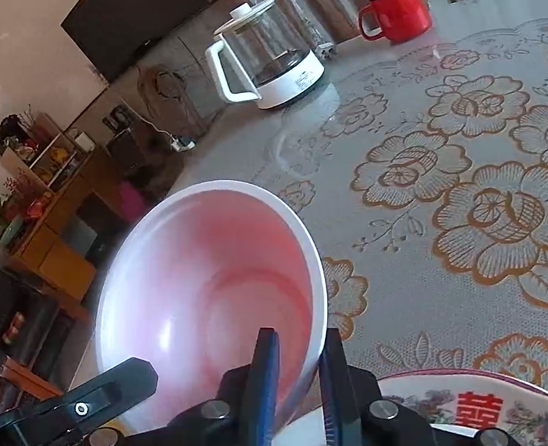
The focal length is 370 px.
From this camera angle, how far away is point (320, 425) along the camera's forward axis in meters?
0.16

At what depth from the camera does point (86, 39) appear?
78.18 inches

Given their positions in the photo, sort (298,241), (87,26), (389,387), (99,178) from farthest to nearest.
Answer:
1. (99,178)
2. (87,26)
3. (389,387)
4. (298,241)

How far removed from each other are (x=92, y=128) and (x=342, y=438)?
10.132ft

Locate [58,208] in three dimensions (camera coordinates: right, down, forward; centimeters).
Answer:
(-165.1, -12.7, 244.3)

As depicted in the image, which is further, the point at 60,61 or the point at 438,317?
the point at 60,61

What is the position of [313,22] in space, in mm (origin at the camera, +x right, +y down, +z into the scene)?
(185, -1005, 1622)

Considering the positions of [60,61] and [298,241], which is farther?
[60,61]

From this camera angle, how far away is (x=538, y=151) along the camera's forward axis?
232mm

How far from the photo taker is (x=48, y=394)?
1.91m

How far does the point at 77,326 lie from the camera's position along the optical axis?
97.27 inches

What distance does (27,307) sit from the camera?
7.131ft

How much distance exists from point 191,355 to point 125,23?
2.32m

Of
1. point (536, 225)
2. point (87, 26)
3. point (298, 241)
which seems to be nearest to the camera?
point (298, 241)

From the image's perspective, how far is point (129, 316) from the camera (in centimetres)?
15.9

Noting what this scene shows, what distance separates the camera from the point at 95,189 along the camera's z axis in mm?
2701

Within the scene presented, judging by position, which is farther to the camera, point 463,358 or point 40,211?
point 40,211

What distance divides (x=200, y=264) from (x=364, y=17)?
562 millimetres

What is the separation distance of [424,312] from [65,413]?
202 mm

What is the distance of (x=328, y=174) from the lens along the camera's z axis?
375mm

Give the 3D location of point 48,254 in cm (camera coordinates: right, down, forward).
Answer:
(-166.6, 20.7, 231.1)

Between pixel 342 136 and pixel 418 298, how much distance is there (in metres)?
0.25

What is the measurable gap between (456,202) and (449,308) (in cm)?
9.2
